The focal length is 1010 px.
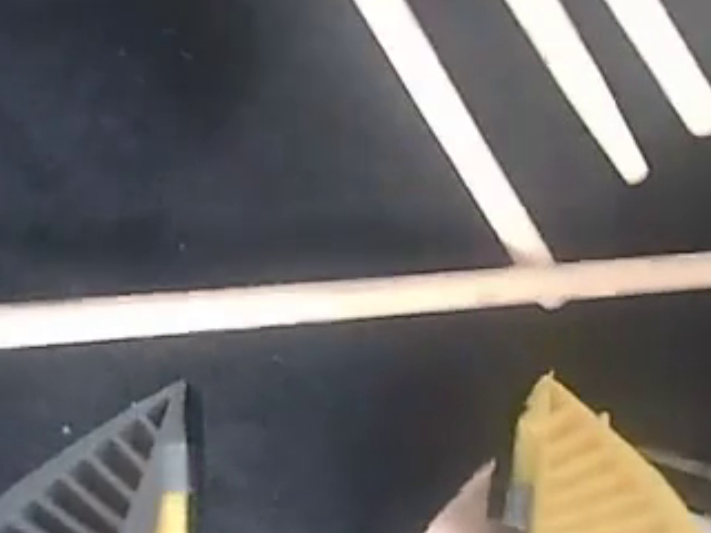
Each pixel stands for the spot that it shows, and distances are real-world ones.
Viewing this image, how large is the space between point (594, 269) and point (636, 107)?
1.01 inches

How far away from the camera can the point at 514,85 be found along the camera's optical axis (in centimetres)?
14.9

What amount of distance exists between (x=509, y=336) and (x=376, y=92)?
51mm

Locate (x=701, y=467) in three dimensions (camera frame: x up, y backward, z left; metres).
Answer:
(-0.037, -0.192, -0.064)

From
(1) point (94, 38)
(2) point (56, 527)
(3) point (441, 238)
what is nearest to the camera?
(2) point (56, 527)

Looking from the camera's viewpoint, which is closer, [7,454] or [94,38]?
[94,38]

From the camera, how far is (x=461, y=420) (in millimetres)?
180

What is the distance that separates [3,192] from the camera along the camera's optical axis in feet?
0.48

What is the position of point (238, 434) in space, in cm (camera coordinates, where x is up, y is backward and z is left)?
(-2.9, -17.5, 2.0)

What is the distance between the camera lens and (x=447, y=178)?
15.6cm

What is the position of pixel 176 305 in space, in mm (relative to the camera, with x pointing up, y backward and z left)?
(-6, -153, 27)

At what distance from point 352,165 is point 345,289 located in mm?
20

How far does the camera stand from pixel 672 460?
0.625 feet

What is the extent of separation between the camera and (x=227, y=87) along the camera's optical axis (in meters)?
0.14

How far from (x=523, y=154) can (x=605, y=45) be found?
1.9cm

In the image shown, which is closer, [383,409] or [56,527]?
[56,527]

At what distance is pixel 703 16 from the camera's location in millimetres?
148

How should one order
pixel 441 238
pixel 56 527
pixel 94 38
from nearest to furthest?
1. pixel 56 527
2. pixel 94 38
3. pixel 441 238

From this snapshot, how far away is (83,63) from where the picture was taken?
13.8 cm

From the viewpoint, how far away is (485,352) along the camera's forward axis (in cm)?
17.3

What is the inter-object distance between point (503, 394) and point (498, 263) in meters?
0.03

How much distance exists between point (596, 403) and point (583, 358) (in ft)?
0.04

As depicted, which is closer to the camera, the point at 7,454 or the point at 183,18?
the point at 183,18
